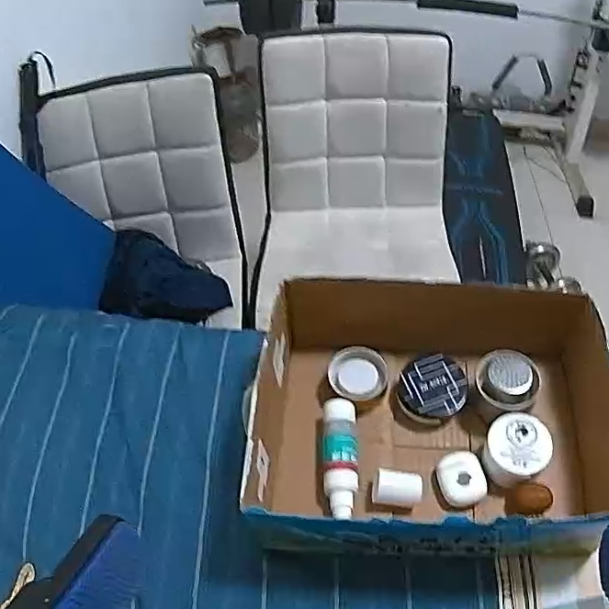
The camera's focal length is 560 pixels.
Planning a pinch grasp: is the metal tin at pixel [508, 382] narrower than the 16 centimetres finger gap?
Yes
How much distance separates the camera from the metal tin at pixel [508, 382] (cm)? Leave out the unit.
55.4
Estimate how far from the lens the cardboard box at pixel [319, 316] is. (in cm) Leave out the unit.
60.3
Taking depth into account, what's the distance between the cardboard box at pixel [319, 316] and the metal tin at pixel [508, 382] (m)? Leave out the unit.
0.211
